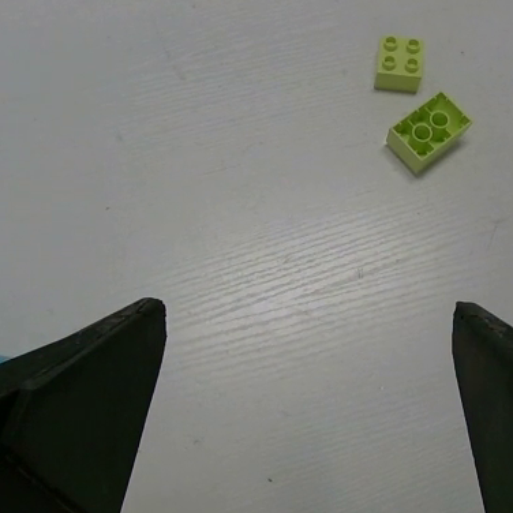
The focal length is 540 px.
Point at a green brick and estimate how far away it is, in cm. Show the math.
Location: (427, 133)
Edges: (399, 156), (457, 106)
Size in pixels = sqrt((457 - 399)^2 + (156 - 106)^2) = 77 px
True size ≈ 5.2 cm
Depth = focal length * true size / size in pixels = 540 * 5.2 / 77 = 36.5 cm
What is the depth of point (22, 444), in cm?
8.1
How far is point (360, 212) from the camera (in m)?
0.360
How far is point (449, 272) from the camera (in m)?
0.350
